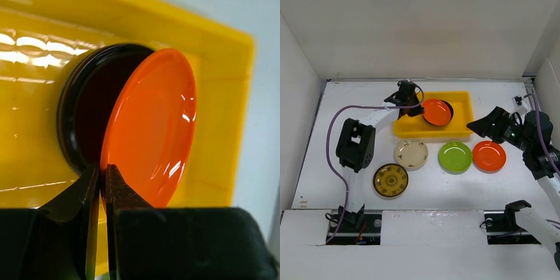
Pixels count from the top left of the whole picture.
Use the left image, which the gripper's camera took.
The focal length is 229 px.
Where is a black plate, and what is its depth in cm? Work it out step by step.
Pixel: (84, 105)
Edge pixels: (64, 157), (121, 43)
Apparent size = √((121 − 64)² + (157 − 43)²) = 127 px
True size ≈ 11.3 cm
Depth = focal length × true size ÷ apparent size = 229 × 11.3 ÷ 127 = 20.4 cm
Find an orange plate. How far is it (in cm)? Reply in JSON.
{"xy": [151, 128], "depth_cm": 20.1}
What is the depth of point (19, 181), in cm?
20.8
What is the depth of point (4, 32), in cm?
17.8
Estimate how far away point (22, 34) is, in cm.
18.5
